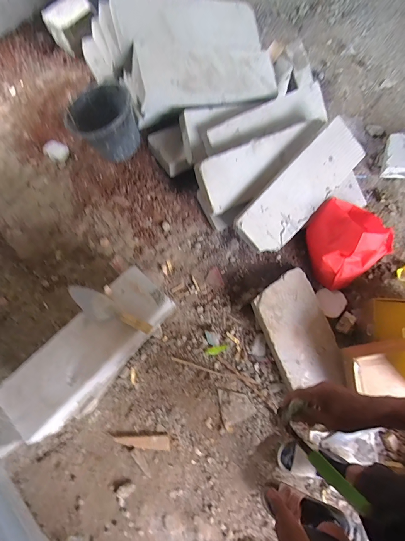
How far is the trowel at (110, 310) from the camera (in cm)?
94.8
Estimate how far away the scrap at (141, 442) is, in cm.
102.6
